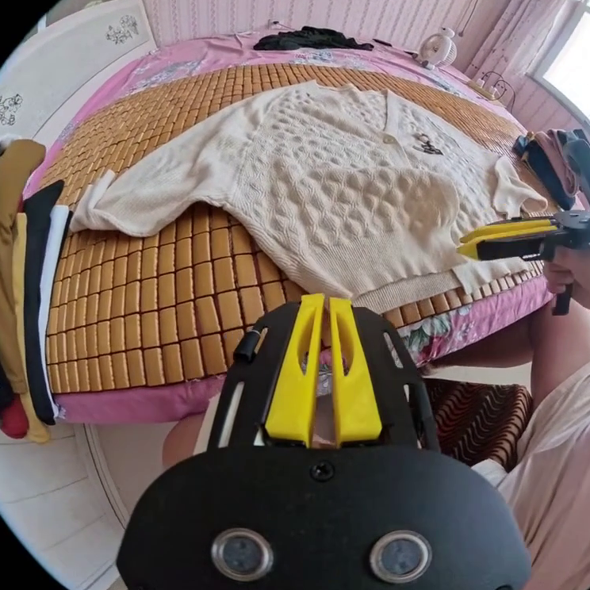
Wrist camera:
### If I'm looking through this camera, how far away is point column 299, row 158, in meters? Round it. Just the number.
0.30

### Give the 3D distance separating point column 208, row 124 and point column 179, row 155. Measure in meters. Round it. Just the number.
0.10

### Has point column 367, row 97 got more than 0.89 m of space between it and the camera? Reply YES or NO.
NO.

